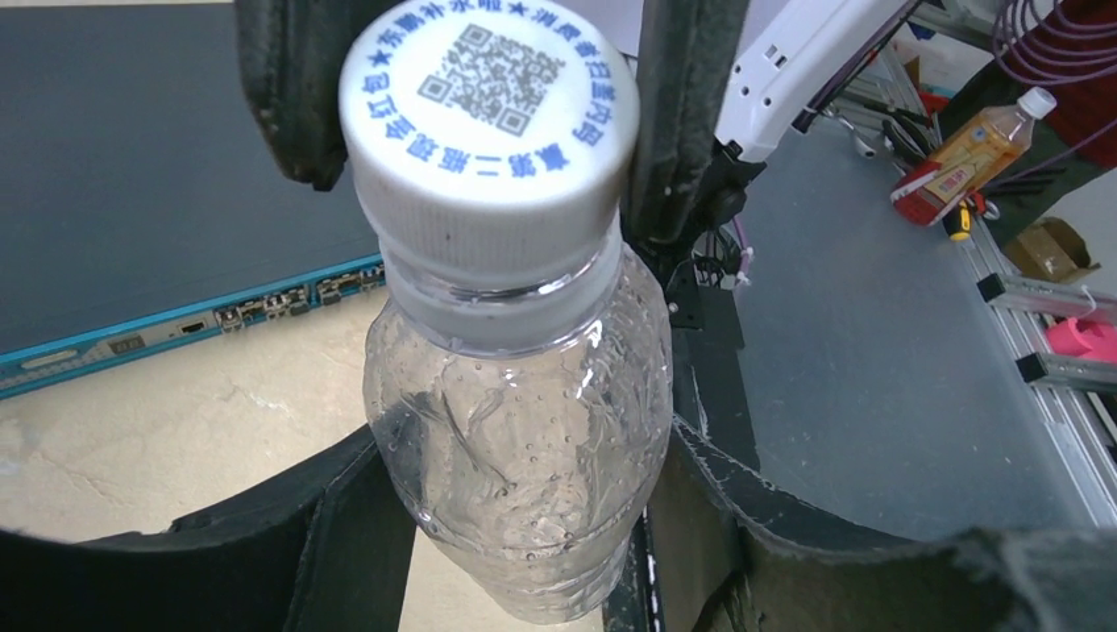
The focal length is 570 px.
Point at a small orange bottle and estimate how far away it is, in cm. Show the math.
Pixel: (991, 141)
Edge pixels: (957, 132), (994, 175)
Apparent span = √((994 − 957)² + (175 − 132)²) = 57 px
Actual span ≈ 7.0 cm
Depth = focal length × actual span ÷ apparent span = 570 × 7.0 ÷ 57 = 70.0 cm
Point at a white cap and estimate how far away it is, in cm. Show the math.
Pixel: (490, 102)
Edge pixels: (348, 144), (634, 144)
Apparent span = 634 − 348 = 286 px
Actual span ≈ 2.6 cm
Depth = focal length × actual span ÷ apparent span = 570 × 2.6 ÷ 286 = 5.2 cm
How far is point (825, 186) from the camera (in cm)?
73.5
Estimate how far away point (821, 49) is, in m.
0.38
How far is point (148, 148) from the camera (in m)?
0.39
